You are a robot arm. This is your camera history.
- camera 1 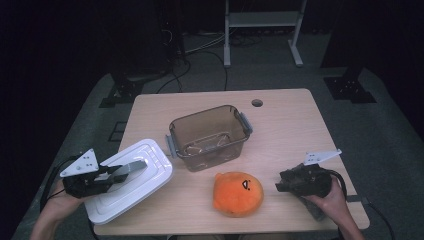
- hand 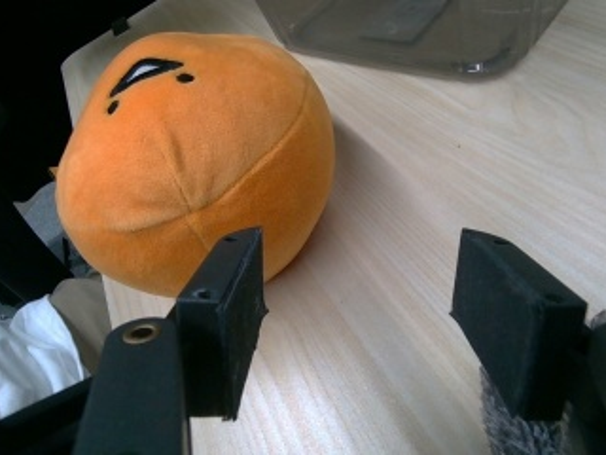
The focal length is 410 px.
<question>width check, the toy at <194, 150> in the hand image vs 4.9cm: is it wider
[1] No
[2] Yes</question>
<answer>2</answer>
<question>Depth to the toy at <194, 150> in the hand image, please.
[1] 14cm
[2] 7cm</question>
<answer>1</answer>
